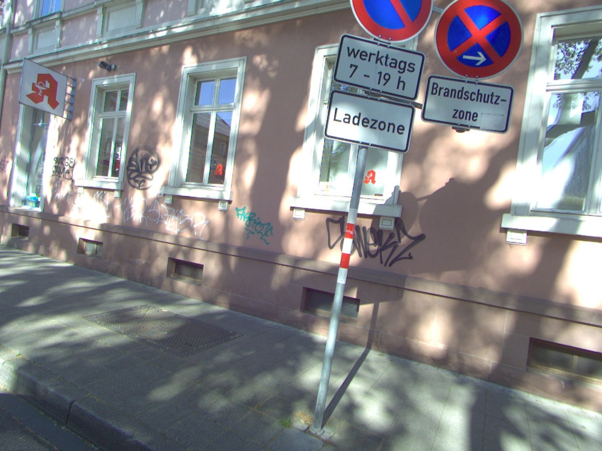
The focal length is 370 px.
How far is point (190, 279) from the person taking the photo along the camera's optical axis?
19.4ft

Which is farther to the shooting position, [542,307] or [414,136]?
[542,307]

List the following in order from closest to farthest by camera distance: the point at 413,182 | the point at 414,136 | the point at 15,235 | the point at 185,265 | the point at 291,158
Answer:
1. the point at 414,136
2. the point at 413,182
3. the point at 291,158
4. the point at 185,265
5. the point at 15,235

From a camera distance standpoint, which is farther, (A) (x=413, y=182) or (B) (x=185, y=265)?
(B) (x=185, y=265)

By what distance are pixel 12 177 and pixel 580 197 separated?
10958 mm

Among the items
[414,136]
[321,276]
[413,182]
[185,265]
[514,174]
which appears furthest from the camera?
[185,265]

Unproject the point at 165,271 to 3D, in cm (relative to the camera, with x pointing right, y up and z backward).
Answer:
(-223, -73, -598)

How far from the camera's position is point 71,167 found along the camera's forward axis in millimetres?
7489

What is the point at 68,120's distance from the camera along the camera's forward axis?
25.0ft

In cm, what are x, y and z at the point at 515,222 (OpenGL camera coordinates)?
(213, 3, -383)

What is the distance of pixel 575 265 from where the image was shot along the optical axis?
3648mm

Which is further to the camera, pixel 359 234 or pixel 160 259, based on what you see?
pixel 160 259

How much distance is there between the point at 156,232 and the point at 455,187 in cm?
465

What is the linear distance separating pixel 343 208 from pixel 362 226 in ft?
1.04

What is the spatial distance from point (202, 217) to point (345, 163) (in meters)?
2.35

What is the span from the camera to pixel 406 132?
2.50 metres

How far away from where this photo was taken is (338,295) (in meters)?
4.73

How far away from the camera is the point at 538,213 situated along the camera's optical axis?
13.0ft

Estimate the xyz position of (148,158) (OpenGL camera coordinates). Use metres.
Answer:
(-2.67, 1.14, -6.42)

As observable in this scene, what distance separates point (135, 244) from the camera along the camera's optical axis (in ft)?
20.9

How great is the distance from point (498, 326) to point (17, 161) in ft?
33.8

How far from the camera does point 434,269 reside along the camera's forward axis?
13.8 ft

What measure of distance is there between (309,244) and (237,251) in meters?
1.11
